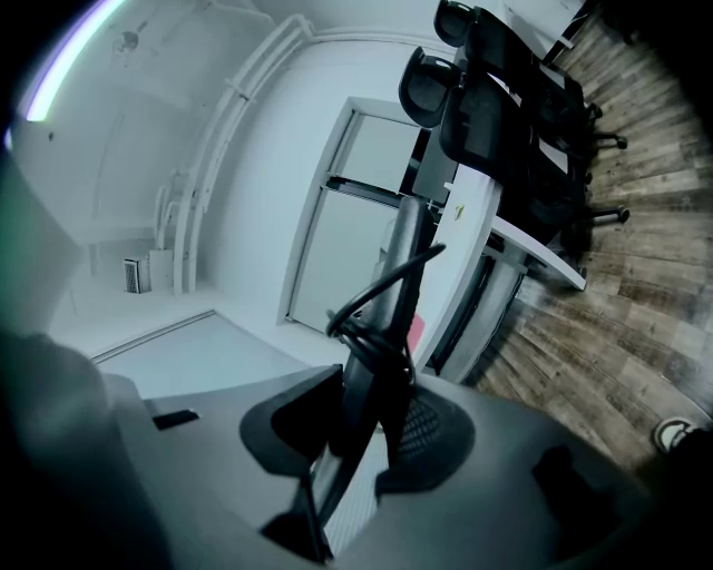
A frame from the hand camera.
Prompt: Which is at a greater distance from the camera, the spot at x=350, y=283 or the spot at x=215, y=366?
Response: The spot at x=350, y=283.

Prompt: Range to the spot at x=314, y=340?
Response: 1.50m.

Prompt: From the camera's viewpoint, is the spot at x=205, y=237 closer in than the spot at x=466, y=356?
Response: No.

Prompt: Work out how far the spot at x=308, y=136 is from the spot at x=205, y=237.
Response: 1.61m.

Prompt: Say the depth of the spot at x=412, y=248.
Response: 0.10m.

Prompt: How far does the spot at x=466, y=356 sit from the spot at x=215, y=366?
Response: 1.92m.

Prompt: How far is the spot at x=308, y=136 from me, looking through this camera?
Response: 1.14m.

